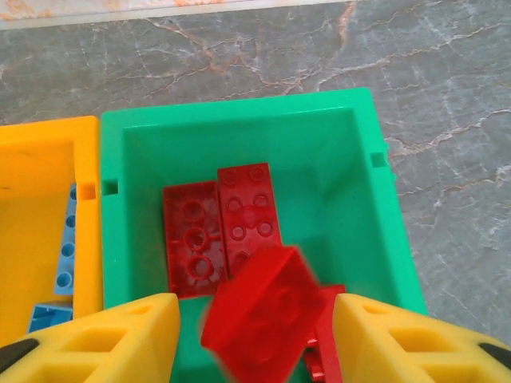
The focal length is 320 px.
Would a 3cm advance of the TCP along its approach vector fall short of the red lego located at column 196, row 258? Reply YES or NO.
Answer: YES
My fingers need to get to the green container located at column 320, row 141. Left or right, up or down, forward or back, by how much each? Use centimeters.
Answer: 3.3cm right, 2.5cm up and 8.8cm forward
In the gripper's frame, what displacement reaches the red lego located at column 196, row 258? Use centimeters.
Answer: 3.3cm left, 3.7cm down and 7.1cm forward
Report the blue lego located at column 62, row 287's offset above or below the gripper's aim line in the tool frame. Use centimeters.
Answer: 4.8cm down
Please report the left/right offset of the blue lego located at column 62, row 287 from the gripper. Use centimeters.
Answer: 10.4cm left
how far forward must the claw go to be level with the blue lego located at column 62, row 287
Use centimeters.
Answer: approximately 5.8cm
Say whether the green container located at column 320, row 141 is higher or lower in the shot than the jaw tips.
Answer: higher
